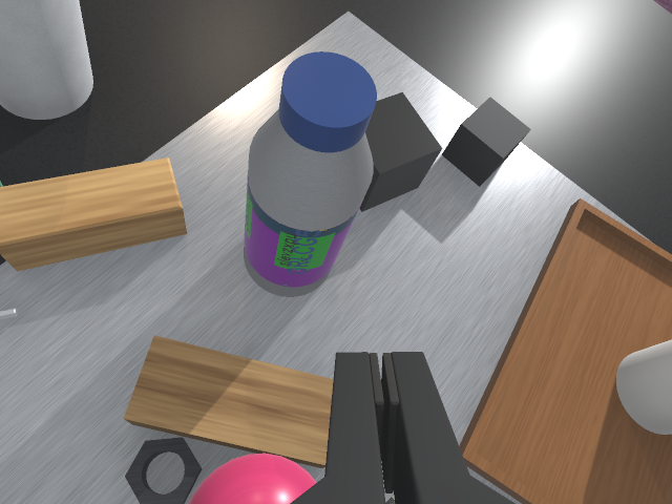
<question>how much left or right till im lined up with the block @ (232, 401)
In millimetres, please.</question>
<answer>left: 52 millimetres</answer>
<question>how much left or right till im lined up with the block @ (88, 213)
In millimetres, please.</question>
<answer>left: 119 millimetres</answer>
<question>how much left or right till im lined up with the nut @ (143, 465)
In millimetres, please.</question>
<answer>left: 87 millimetres</answer>
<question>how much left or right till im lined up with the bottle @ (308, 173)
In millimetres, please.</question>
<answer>left: 18 millimetres</answer>
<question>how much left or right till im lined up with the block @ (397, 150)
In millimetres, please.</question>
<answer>right: 24 millimetres</answer>
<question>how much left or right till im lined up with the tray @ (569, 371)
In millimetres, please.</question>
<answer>right: 116 millimetres</answer>
